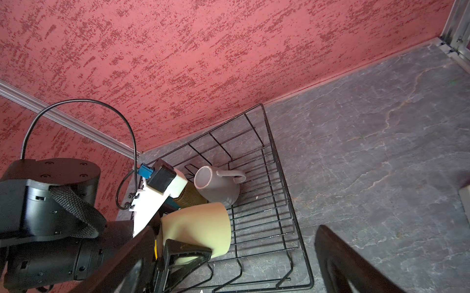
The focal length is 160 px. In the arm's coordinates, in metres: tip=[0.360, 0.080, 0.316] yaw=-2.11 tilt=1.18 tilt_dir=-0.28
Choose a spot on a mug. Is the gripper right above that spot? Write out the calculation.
Mug: at (216, 182)
Where the gripper would land: (305, 260)
Offset right in the image ≈ -0.155 m
Offset up in the image ≈ 0.138 m
Image right, in the arm's axes = (cos(yaw), sin(yaw)) = (cos(-2.11), sin(-2.11)) = (-0.513, -0.858)
Image up, in the arm's axes = (-sin(yaw), cos(yaw)) = (0.858, -0.513)
Move = offset right × image right + offset up × image up = -0.155 × (-0.513, -0.858) + 0.138 × (0.858, -0.513) = (0.198, 0.062) m
Target = tip + move = (0.360, 0.080) + (0.198, 0.062) = (0.558, 0.142) m
Length of the move = √(0.198² + 0.062²) = 0.207 m
Lined up (within 0.02 m)? 0.207 ≥ 0.02, so no
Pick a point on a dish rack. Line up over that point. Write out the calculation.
Dish rack: at (265, 264)
Where the gripper would land: (305, 260)
Offset right in the image ≈ -0.105 m
Offset up in the image ≈ 0.002 m
Image right, in the arm's axes = (cos(yaw), sin(yaw)) = (cos(-2.11), sin(-2.11)) = (-0.513, -0.858)
Image up, in the arm's axes = (-sin(yaw), cos(yaw)) = (0.858, -0.513)
Move = offset right × image right + offset up × image up = -0.105 × (-0.513, -0.858) + 0.002 × (0.858, -0.513) = (0.056, 0.089) m
Target = tip + move = (0.360, 0.080) + (0.056, 0.089) = (0.416, 0.169) m
Length of the move = √(0.056² + 0.089²) = 0.105 m
Lined up to begin with (within 0.02 m)? 0.105 ≥ 0.02, so no
